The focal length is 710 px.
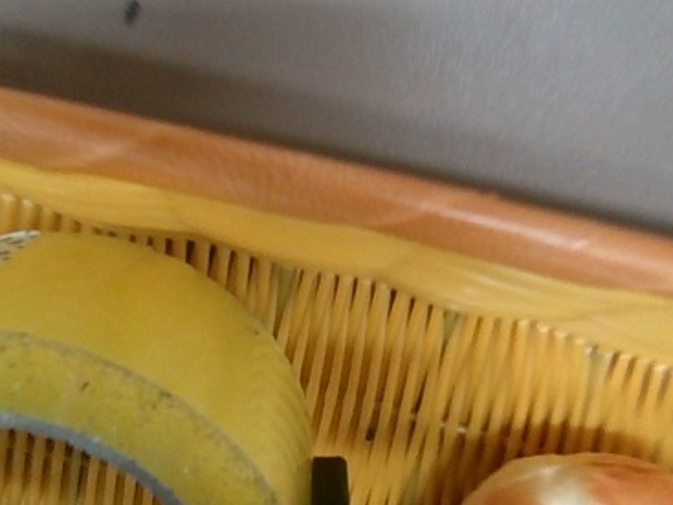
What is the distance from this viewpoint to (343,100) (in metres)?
0.18

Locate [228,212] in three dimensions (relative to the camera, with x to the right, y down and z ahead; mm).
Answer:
(-21, -8, 134)

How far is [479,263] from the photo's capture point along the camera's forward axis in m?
0.12

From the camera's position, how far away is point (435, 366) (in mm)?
190

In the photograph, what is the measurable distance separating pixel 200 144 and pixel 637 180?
122 millimetres

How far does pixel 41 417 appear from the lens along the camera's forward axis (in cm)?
11.1

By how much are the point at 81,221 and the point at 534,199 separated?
11.6 cm

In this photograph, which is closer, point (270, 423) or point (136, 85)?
point (270, 423)

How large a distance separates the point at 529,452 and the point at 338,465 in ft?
0.21

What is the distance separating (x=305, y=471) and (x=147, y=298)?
0.05 metres

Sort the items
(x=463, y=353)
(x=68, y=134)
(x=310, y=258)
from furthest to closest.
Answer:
1. (x=463, y=353)
2. (x=310, y=258)
3. (x=68, y=134)

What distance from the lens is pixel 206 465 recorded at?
4.56 inches

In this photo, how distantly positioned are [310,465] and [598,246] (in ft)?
0.25

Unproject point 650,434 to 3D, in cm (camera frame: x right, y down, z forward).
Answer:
(8.4, 4.8, 19.2)

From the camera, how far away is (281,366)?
0.16m

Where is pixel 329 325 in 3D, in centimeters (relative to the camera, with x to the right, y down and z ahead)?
(-0.2, 1.9, 18.7)

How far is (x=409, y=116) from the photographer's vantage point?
17.9 centimetres

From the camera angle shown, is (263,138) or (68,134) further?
(263,138)

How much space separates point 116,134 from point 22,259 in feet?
0.13

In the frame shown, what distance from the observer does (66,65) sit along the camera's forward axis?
174 mm

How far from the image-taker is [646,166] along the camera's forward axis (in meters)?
0.18

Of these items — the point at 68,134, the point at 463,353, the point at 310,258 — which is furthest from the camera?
the point at 463,353
